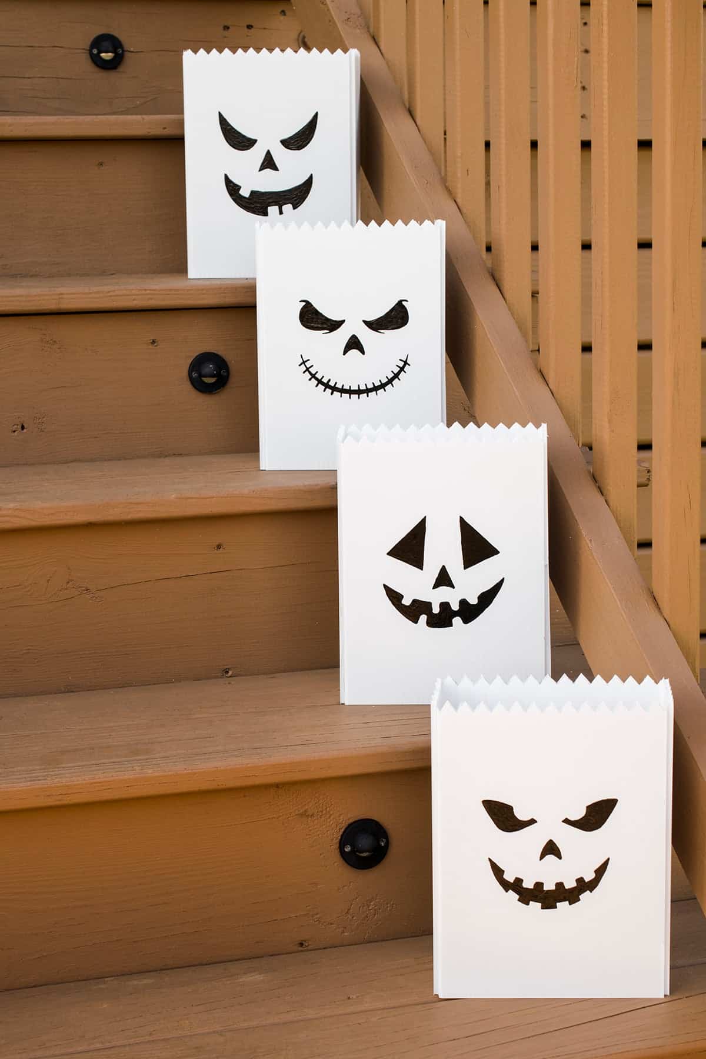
What's the actual width across the white paper luminary bag seen at column 552, row 839? Tell me briefly.
Answer:
Somewhere near 0.20 metres.
How far back from the lens is the jagged toothy mouth cutout seen at column 443, row 609? Tell me briefly.
Answer:
Somewhere near 1.64 metres.
Please estimate how far the jagged toothy mouth cutout seen at column 443, row 609 lies from the white paper luminary bag seen at column 552, row 839. Tell me briefly.
Answer:
roughly 0.29 metres
